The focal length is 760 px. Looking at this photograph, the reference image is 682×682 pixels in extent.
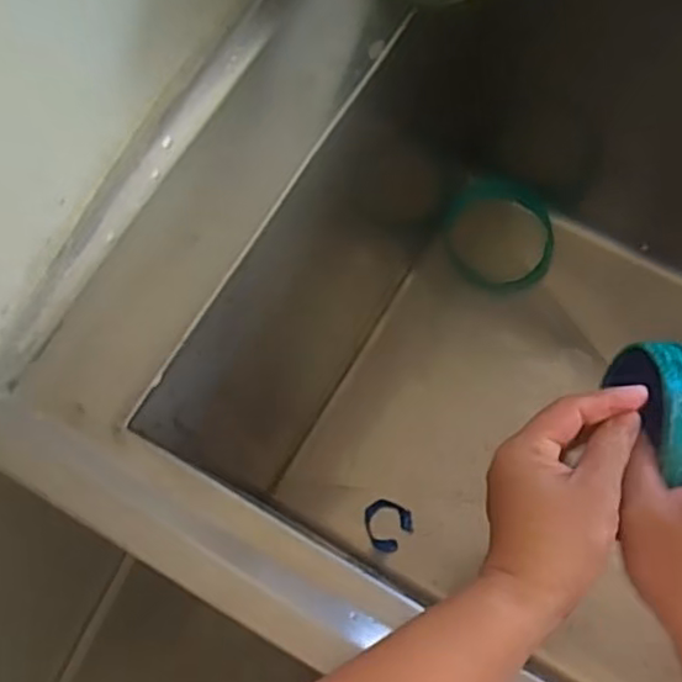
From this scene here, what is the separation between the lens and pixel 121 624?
37.47 inches

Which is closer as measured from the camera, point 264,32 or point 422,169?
point 264,32

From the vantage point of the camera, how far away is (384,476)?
122.0cm

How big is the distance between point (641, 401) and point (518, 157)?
1.842ft

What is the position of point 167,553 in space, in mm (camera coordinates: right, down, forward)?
(-93, 115, 423)

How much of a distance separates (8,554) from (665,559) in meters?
0.475

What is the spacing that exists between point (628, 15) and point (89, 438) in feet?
2.502

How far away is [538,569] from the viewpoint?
362mm

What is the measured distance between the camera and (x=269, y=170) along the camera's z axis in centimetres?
49.9

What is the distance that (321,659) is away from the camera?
0.397 meters

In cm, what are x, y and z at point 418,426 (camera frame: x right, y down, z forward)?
(13.1, 14.2, 125.8)

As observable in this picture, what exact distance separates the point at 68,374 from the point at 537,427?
0.280 metres

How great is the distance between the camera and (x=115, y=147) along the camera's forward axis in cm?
49.7

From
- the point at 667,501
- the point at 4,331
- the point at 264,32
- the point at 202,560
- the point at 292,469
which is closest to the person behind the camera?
the point at 667,501

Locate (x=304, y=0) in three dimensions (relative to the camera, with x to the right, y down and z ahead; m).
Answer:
(-0.024, -0.238, 0.547)

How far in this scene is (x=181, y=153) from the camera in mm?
515

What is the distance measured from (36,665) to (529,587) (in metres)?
0.531

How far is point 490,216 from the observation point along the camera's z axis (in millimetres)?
889

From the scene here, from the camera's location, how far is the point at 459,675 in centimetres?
33.6

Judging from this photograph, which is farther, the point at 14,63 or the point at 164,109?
the point at 164,109

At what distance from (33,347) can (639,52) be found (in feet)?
2.505

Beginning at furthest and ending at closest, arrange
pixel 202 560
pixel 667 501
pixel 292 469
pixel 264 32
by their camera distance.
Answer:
pixel 292 469, pixel 264 32, pixel 202 560, pixel 667 501

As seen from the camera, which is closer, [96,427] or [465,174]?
[96,427]
